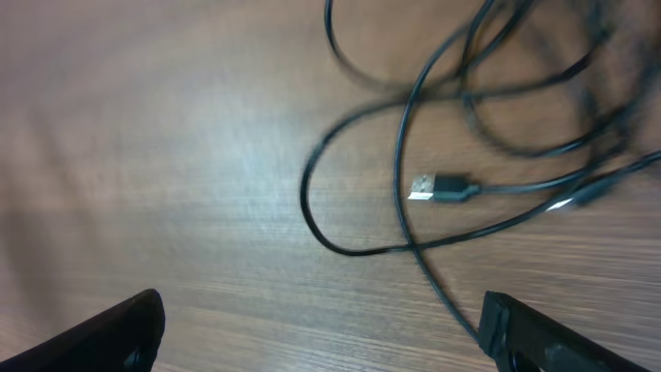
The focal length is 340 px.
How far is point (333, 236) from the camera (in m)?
0.206
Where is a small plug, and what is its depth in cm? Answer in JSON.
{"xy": [437, 187], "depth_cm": 17.5}
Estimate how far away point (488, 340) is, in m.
0.095
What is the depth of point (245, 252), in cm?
23.5
